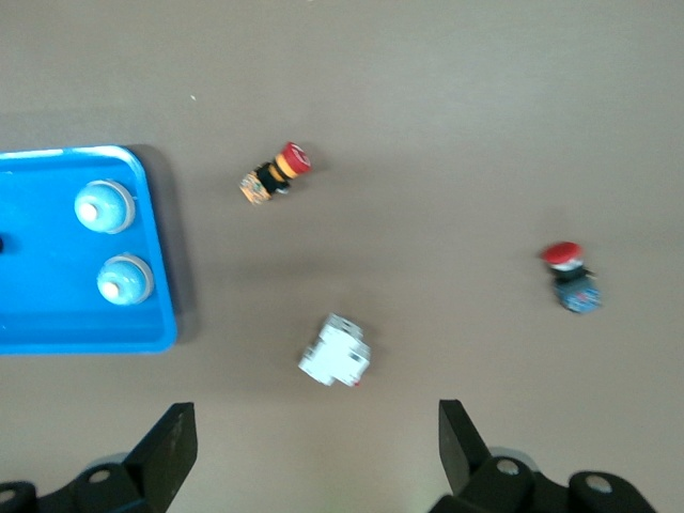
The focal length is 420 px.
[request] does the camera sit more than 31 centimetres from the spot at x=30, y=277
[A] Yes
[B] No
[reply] A
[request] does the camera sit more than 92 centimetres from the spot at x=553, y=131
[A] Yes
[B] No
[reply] B
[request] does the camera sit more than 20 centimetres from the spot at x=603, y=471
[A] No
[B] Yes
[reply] B
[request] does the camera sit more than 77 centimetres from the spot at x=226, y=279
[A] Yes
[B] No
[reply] B
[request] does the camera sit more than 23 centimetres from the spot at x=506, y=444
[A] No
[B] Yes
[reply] B
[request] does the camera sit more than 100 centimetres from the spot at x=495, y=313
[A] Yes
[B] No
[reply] B
